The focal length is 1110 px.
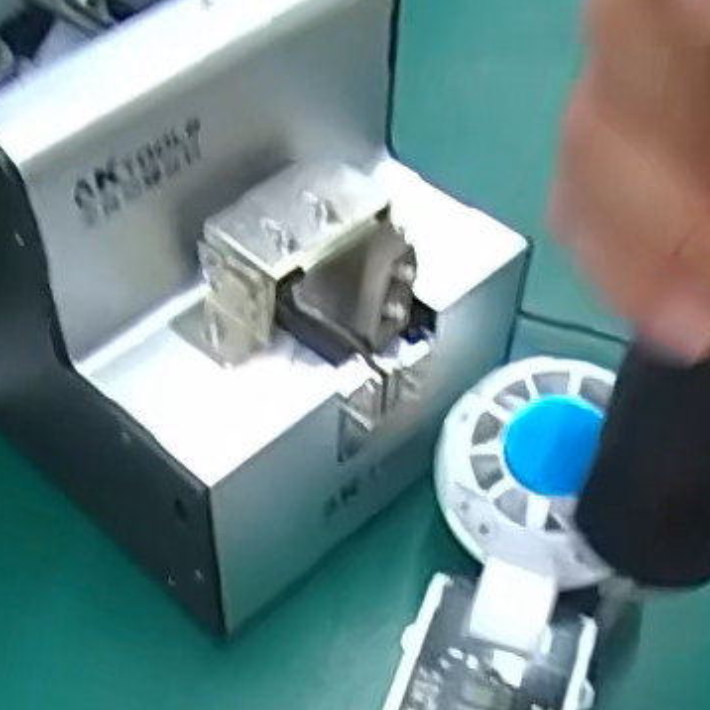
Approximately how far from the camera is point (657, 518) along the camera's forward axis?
235mm

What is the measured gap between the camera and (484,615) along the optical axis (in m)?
0.304

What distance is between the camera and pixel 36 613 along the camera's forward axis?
319mm

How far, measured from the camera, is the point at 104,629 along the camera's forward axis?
321mm

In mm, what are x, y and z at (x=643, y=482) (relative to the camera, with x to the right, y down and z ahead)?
(59, 27, 235)

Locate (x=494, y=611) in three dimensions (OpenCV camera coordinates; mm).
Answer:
(38, 70, 304)

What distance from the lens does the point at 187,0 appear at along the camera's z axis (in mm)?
278

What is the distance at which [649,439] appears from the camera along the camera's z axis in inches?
9.18

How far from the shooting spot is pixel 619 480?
0.236 m

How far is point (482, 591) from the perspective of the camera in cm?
30.7

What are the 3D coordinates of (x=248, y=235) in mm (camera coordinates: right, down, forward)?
(-27, -30, 283)

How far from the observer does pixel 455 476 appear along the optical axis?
0.311 m
